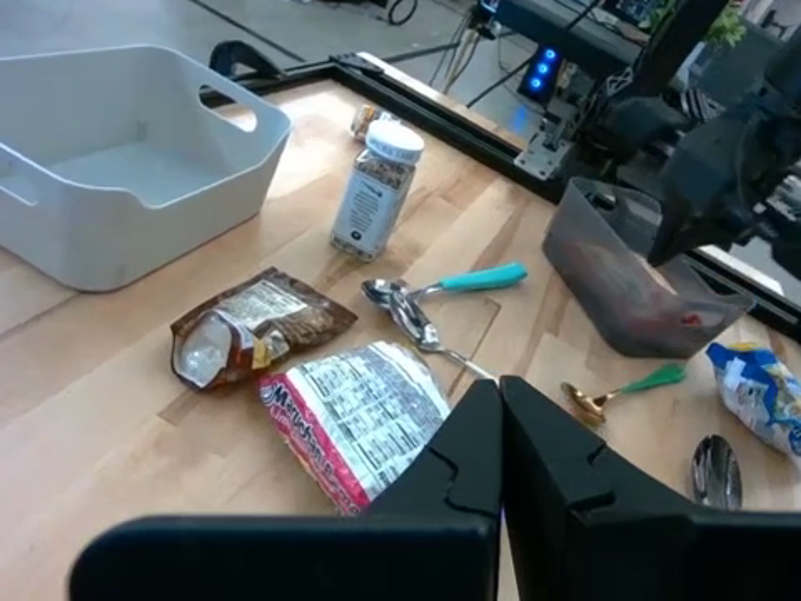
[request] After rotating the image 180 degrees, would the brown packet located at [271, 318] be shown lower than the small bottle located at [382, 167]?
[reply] no
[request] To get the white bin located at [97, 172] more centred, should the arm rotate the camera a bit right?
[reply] no
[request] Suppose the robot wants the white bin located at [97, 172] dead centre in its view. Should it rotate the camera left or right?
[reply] left
